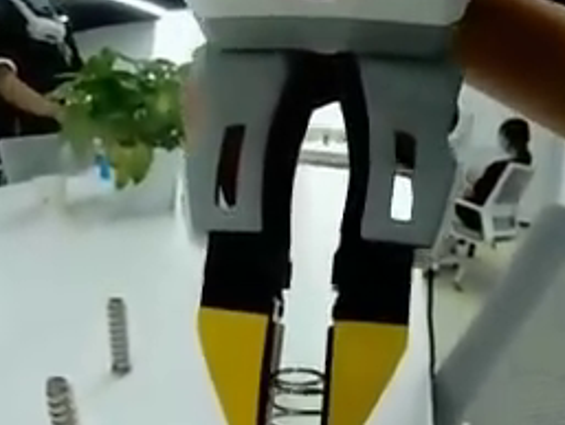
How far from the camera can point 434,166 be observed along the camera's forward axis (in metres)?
0.130

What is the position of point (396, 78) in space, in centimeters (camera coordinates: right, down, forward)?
(3.4, -4.2, 13.6)

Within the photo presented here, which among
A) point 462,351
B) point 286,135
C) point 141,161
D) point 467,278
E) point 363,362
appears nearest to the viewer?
point 363,362

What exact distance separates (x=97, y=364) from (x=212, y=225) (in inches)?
10.09

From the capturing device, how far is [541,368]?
249 millimetres

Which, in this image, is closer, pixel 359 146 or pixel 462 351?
pixel 359 146

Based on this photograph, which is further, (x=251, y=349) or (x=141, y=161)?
(x=141, y=161)

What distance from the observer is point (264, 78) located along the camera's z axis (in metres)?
0.140

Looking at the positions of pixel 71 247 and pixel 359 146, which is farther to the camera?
pixel 71 247

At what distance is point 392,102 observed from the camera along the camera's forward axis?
135mm

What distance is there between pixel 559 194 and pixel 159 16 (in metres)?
4.768

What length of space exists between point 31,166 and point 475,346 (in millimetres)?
1429

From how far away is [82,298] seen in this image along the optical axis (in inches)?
17.90

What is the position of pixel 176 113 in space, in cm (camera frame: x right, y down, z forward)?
(-19.2, -18.6, 83.0)

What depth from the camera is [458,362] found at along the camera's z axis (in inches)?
13.07

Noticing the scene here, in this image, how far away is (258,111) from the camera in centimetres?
13.8

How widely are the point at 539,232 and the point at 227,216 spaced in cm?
26.3

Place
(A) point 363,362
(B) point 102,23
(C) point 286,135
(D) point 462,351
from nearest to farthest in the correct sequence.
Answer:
(A) point 363,362, (C) point 286,135, (D) point 462,351, (B) point 102,23

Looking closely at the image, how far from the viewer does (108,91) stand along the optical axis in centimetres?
81.6

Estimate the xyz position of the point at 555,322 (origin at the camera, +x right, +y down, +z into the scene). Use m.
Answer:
(0.176, 0.064, 0.257)

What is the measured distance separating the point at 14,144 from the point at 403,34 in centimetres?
151.1

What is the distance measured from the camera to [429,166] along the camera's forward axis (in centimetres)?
13.0

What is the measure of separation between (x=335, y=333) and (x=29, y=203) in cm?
104.8
